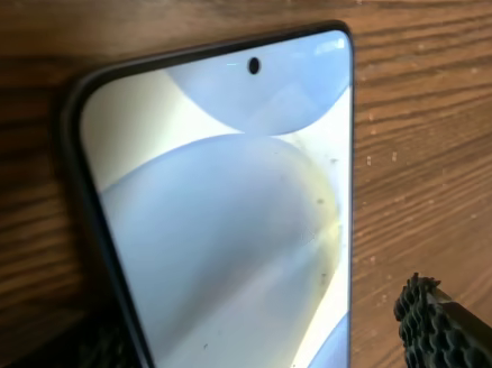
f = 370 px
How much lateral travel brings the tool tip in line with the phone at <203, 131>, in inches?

Left: 0.5 inches.

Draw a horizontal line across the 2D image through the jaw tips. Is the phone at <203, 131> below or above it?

Above.

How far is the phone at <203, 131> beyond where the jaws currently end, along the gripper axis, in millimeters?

About 7 millimeters.

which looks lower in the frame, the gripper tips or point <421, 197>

The gripper tips.

